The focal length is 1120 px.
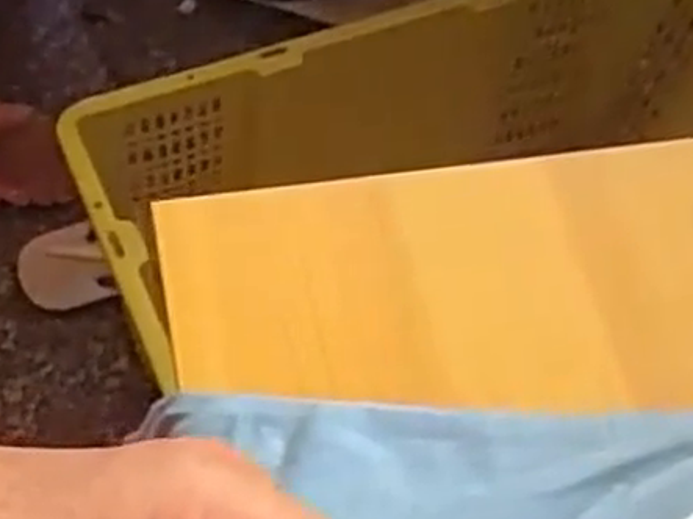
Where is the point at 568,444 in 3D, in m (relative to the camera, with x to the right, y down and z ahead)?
(0.055, 0.047, 0.298)

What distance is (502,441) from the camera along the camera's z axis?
296 mm

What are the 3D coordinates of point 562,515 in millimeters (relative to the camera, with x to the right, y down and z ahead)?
(52, 63, 289)

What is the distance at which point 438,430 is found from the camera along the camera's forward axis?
29.6 cm

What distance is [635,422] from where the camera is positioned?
304 millimetres

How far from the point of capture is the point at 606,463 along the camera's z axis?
297 mm

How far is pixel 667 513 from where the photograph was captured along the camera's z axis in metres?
0.291

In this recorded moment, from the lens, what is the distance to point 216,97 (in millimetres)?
749

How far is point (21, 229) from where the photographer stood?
93.3 cm

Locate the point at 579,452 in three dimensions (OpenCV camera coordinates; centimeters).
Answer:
(5.8, 4.9, 29.7)

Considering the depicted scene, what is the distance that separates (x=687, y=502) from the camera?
11.57 inches

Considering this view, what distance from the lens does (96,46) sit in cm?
107.8
